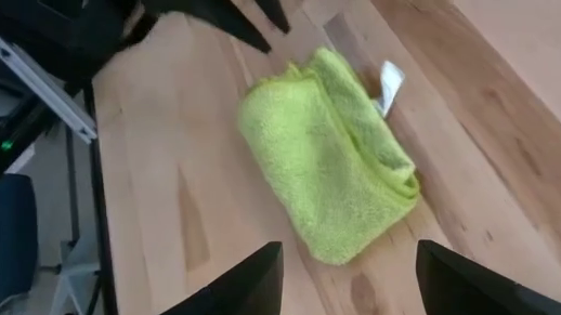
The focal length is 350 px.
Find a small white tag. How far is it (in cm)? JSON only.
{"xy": [392, 76], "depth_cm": 25.8}
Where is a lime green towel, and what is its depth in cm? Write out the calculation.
Position in the image: (337, 166)
Edges: (274, 190), (383, 121)
Span in the image = sqrt((383 - 274)^2 + (190 - 121)^2) = 129 px
True span: about 8.7 cm
Depth = focal length * true span / span in the image = 350 * 8.7 / 129 = 23.6 cm
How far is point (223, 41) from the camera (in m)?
0.368
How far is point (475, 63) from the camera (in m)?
0.231
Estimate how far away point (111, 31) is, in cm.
21.0
